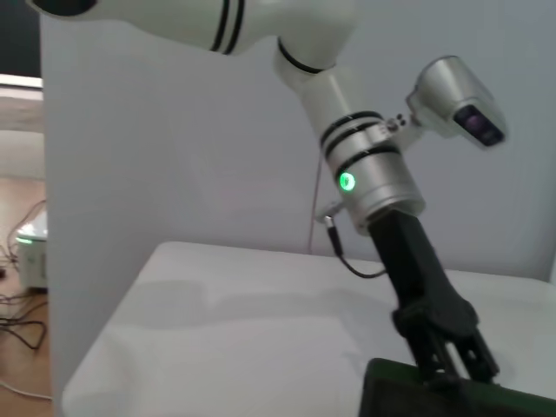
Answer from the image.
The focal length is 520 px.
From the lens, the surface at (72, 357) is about 0.844 m away.
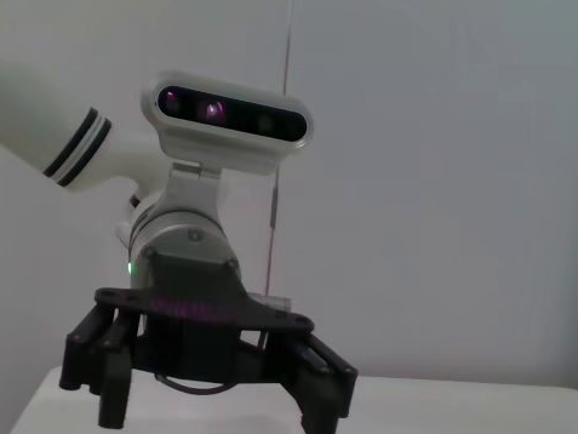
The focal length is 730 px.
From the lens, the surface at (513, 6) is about 0.773 m away.
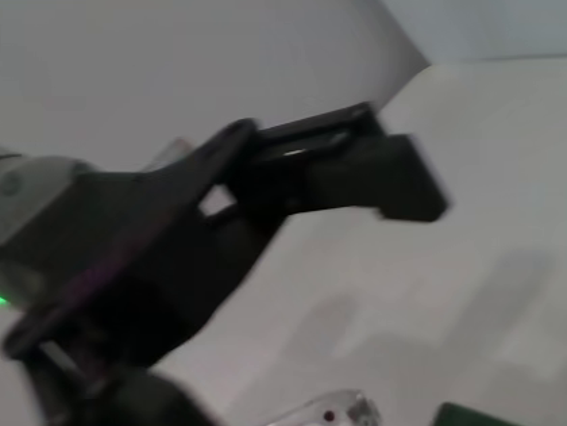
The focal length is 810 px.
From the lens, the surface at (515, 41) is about 0.742 m away.
